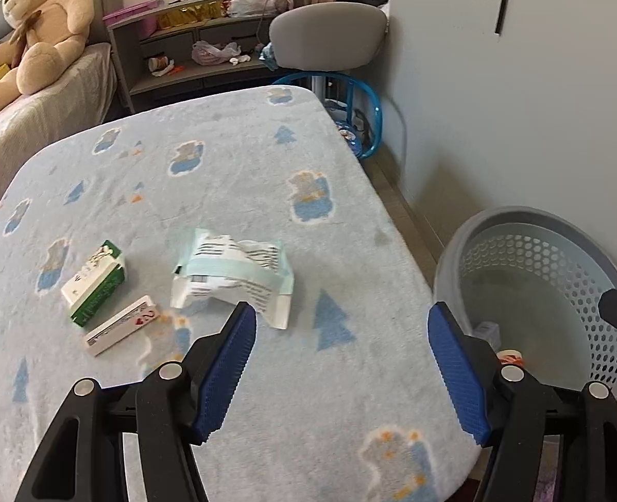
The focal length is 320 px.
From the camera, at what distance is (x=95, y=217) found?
0.354m

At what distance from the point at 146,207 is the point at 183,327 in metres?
0.182

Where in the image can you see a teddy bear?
(36, 23)

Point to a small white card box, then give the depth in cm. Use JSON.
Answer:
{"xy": [121, 325], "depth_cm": 24.5}

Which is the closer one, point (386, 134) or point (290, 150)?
point (290, 150)

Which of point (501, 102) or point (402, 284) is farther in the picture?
point (501, 102)

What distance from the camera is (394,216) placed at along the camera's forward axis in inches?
37.64

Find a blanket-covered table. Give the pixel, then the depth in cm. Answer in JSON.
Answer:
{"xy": [247, 173], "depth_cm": 39.2}

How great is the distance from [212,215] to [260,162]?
0.352 feet

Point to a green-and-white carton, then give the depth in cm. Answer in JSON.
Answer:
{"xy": [96, 284], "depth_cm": 25.3}

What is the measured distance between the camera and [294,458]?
189mm

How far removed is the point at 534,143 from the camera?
16.08 inches

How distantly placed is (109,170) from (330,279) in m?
0.394

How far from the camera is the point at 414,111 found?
797 mm

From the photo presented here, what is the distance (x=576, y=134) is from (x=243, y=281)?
1.590ft

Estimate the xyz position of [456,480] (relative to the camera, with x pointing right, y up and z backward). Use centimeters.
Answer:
(10.0, -16.8, -16.5)

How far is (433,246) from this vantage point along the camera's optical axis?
2.821 feet

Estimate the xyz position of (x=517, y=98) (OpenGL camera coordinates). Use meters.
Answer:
(0.359, 0.265, -0.417)

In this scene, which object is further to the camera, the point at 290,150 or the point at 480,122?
the point at 480,122

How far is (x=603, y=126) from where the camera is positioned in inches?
10.29

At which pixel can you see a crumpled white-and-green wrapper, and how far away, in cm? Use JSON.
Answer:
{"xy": [232, 268], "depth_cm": 24.6}

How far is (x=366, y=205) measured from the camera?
13.61 inches
